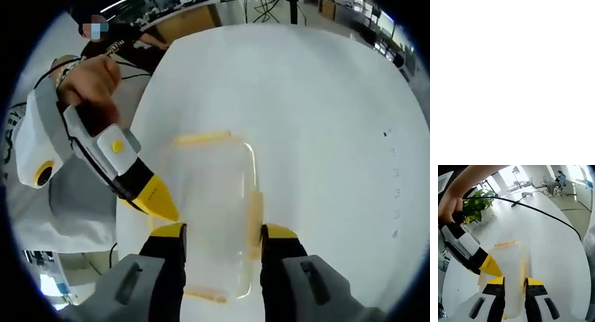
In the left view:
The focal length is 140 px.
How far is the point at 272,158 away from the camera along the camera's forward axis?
19.5 cm

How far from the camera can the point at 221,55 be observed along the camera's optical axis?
291 millimetres

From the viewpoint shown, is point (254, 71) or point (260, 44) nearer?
point (254, 71)

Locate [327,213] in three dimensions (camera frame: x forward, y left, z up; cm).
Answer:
(15.2, -15.2, -7.1)

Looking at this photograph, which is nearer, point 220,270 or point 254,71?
point 220,270

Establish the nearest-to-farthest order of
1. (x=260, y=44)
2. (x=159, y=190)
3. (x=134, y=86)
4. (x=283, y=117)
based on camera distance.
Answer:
(x=159, y=190), (x=283, y=117), (x=260, y=44), (x=134, y=86)

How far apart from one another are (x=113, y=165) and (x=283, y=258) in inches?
4.63

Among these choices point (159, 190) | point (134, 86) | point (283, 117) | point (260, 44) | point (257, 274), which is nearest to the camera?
point (159, 190)

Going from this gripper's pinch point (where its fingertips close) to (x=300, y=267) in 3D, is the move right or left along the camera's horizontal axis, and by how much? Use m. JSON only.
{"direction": "right", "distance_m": 0.026}

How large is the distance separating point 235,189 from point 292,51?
14.44 inches

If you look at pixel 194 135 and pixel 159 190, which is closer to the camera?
pixel 159 190

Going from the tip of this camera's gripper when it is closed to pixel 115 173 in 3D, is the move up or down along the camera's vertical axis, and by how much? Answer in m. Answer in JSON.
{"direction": "up", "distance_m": 0.049}

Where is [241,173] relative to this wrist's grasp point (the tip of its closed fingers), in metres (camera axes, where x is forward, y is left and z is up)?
(0.073, -0.019, 0.041)

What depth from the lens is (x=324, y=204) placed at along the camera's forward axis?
0.513ft

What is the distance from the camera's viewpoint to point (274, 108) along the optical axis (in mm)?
214

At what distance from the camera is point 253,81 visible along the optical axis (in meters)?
0.240

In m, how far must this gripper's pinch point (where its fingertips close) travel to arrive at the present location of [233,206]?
0.064

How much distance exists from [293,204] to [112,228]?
36.4 cm

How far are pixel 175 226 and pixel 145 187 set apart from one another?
0.037m

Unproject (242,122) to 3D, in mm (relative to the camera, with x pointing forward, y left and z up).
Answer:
(221, -37, 67)

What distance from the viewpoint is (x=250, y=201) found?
0.610ft

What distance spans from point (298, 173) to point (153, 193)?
0.593 ft

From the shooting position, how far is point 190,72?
29.8cm

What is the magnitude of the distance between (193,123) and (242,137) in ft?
0.307

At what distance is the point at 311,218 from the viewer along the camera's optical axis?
6.19 inches

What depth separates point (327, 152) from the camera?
173mm

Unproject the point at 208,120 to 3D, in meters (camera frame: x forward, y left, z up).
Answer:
(0.239, 0.021, 0.075)
